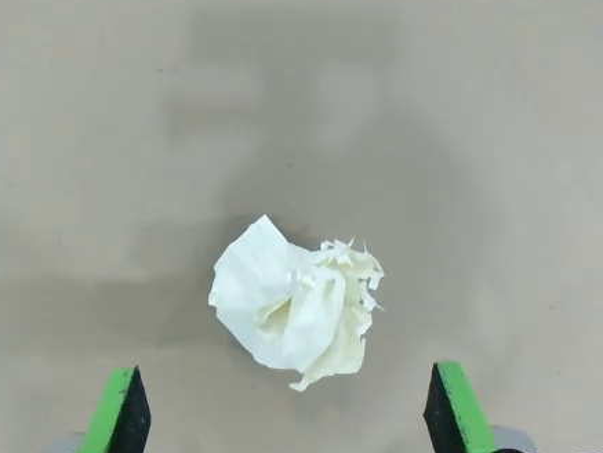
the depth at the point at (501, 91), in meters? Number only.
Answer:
0.188
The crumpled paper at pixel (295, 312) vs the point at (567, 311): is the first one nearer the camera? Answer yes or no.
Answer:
yes
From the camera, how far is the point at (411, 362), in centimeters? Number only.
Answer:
20.9
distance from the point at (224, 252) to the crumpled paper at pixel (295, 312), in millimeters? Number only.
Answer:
50
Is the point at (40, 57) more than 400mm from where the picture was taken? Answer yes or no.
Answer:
no
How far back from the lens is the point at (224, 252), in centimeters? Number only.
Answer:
19.3
